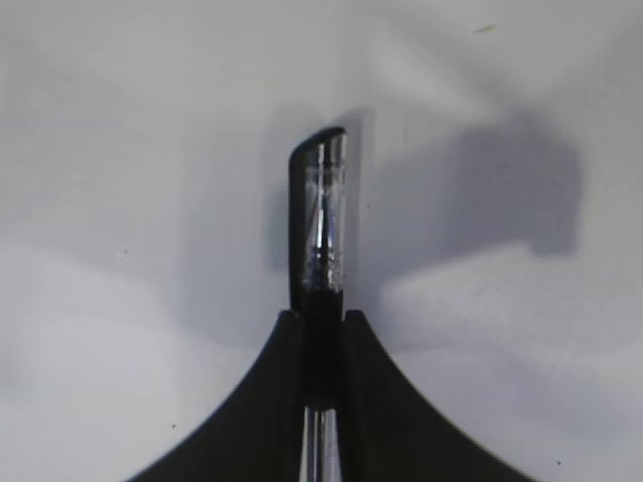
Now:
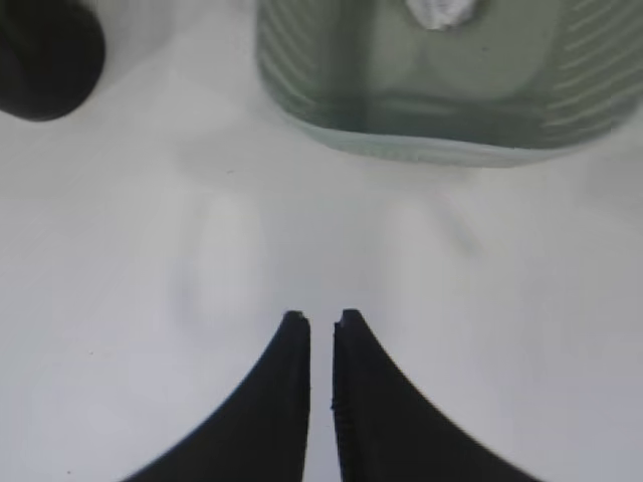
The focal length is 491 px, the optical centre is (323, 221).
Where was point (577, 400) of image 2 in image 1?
out of view
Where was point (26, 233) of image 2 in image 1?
out of view
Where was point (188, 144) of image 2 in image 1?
out of view
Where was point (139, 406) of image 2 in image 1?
out of view
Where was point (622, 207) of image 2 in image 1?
out of view
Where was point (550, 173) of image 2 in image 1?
out of view
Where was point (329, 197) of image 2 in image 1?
out of view
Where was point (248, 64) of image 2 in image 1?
out of view
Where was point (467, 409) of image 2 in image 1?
out of view
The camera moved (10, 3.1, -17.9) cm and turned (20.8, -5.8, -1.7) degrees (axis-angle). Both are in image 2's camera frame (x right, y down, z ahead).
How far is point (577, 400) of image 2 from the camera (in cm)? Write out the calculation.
Same point in image 1: out of view, so can't triangulate
Depth by eye ~ 25.4 cm
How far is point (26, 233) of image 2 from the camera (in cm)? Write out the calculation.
Same point in image 1: out of view, so can't triangulate
Depth by eye ~ 30.4 cm
